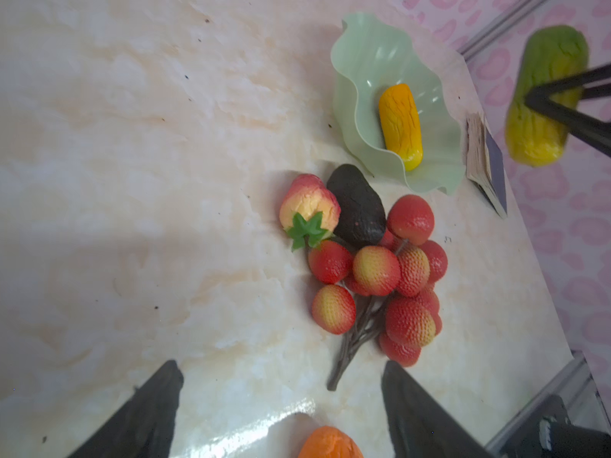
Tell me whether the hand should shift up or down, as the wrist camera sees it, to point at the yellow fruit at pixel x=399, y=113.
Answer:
Up
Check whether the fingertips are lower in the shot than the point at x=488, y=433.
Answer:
No
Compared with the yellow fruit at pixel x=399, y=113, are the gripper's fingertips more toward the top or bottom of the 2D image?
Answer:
Bottom
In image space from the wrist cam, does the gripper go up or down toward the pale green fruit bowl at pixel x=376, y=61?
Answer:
Up
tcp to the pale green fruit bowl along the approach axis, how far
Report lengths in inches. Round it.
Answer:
14 inches
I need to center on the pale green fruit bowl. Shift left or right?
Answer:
Right
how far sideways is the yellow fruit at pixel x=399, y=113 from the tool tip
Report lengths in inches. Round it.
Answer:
Right by 6 inches
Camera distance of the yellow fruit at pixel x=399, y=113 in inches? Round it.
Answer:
13 inches
